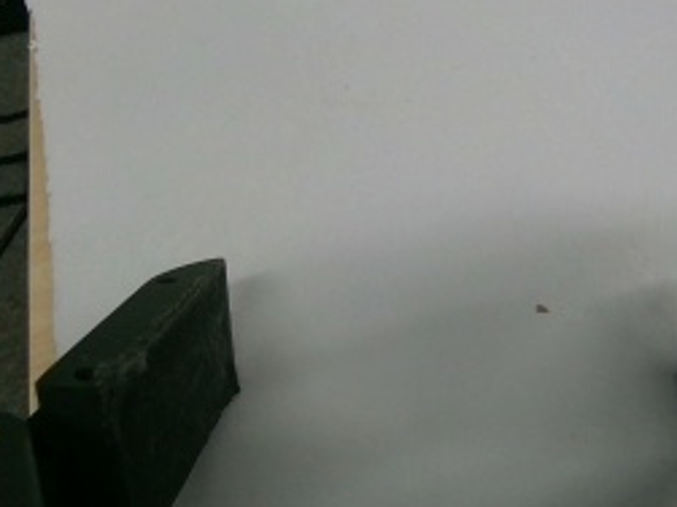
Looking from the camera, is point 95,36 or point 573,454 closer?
point 573,454

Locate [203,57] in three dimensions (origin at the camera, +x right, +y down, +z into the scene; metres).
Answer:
(-0.032, -0.048, 0.147)

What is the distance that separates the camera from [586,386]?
9.7 cm

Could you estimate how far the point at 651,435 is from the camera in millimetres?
92

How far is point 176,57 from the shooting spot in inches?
5.83

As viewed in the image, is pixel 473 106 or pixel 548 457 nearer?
pixel 548 457

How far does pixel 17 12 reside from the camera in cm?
124.9

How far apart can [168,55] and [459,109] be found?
7.3 centimetres

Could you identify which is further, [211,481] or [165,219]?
[165,219]

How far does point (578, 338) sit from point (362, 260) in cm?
4.3

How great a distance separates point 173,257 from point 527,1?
10.7 centimetres

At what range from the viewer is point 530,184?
4.65 inches

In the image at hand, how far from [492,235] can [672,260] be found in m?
0.04

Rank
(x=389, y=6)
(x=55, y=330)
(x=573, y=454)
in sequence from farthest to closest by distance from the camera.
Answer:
1. (x=389, y=6)
2. (x=55, y=330)
3. (x=573, y=454)

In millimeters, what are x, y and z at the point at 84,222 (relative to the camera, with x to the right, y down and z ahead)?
(-51, -6, 127)

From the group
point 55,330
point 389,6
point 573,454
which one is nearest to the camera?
point 573,454

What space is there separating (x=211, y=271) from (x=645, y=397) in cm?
7.5

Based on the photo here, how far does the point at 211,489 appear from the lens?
0.10 meters

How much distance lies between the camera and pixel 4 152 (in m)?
1.08

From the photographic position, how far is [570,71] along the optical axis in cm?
13.2

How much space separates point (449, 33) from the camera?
0.467 ft

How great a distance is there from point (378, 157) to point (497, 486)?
70mm

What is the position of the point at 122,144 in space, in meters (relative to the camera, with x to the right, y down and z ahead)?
(-0.047, -0.024, 0.136)
